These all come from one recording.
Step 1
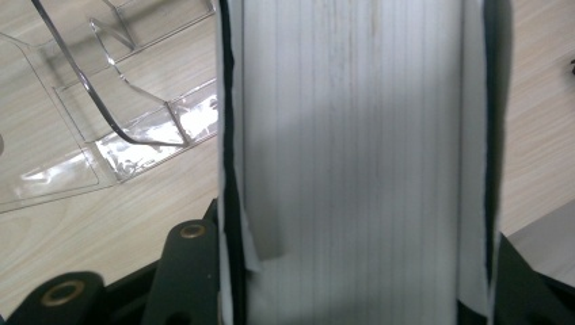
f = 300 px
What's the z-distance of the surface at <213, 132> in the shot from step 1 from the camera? Approx. 10.9 inches
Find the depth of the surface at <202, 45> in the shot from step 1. Approx. 10.7 inches
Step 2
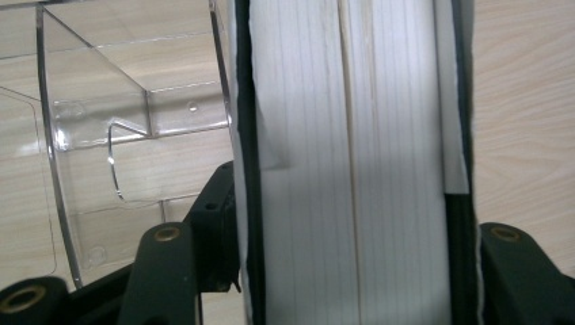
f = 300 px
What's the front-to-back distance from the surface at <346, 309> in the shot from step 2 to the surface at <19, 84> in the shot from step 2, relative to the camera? Approx. 6.7 inches
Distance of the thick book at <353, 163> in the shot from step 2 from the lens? Approx. 2.6 inches
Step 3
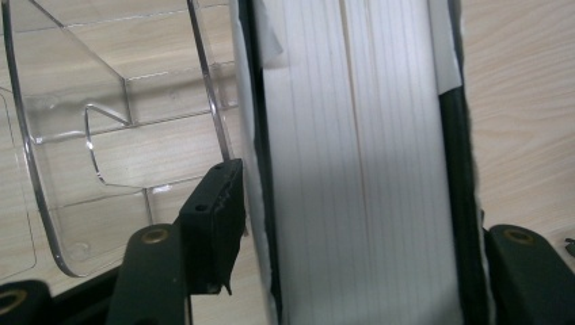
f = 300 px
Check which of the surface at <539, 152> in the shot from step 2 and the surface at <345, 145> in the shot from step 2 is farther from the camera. The surface at <539, 152> in the shot from step 2
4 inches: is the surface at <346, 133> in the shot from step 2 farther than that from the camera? No
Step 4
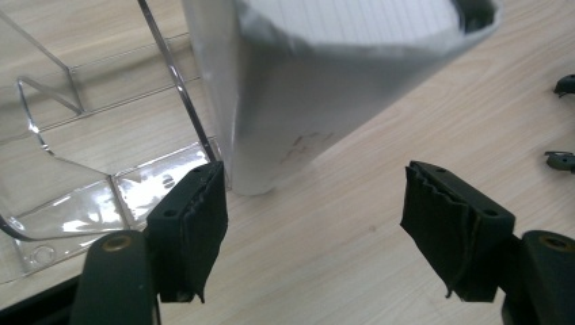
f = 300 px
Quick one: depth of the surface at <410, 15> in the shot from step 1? Approx. 2.5 inches
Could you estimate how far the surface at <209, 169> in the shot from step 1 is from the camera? Approx. 11.0 inches
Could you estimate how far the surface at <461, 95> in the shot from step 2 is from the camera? Approx. 2.5 inches
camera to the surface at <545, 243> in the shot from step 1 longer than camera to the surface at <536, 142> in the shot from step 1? Yes
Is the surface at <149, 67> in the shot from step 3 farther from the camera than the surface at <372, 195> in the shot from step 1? Yes
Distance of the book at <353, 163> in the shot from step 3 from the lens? Approx. 2.6 inches
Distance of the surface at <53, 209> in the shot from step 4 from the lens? Approx. 8.5 inches
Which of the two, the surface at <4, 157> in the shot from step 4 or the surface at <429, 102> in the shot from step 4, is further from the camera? The surface at <429, 102> in the shot from step 4
